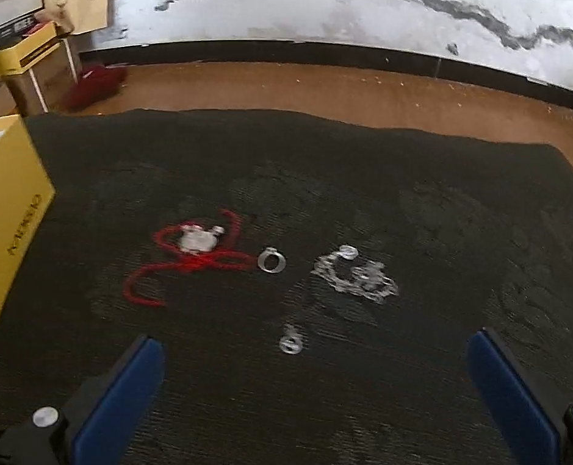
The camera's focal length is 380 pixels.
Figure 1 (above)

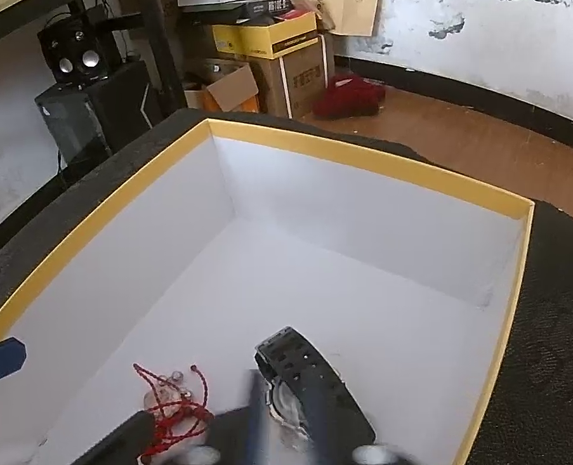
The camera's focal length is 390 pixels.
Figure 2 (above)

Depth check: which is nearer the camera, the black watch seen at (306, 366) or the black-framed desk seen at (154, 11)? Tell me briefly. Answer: The black watch is nearer.
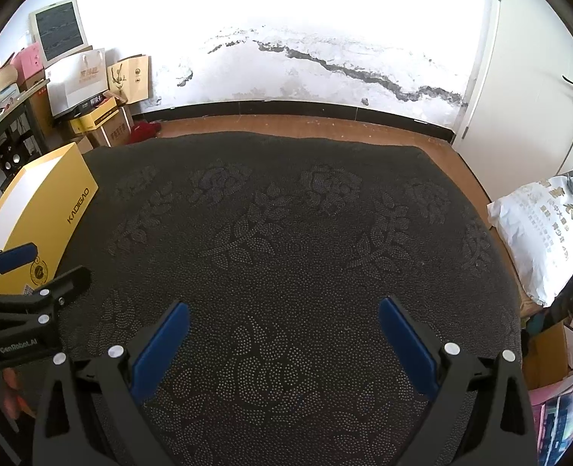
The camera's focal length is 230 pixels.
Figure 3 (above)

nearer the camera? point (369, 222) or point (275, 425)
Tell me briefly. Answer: Point (275, 425), it seems.
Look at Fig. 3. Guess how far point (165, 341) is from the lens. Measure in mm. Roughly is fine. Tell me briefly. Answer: The depth is 79 millimetres.
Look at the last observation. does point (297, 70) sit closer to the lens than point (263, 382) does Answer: No.
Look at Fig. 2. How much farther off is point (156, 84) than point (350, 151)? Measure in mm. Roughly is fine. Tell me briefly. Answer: Point (156, 84) is farther by 790 millimetres.
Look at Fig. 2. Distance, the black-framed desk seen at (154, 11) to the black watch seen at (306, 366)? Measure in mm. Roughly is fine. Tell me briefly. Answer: roughly 880 millimetres
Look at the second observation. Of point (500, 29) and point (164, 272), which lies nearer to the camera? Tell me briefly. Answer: The closer one is point (164, 272).
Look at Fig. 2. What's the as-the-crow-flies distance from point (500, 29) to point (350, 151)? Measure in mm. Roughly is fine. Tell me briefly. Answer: 1313 millimetres
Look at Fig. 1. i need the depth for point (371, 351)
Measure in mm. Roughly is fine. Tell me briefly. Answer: It's roughly 255 millimetres from the lens.
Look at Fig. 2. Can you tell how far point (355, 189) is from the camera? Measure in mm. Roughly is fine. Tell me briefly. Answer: The depth is 258 millimetres.
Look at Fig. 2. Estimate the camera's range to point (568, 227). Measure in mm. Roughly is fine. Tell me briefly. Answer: Point (568, 227) sits about 312 millimetres away.
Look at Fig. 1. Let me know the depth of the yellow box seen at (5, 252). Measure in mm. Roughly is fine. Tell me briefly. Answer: 278 millimetres from the camera.
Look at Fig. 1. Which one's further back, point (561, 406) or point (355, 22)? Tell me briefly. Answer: Point (355, 22) is further away.
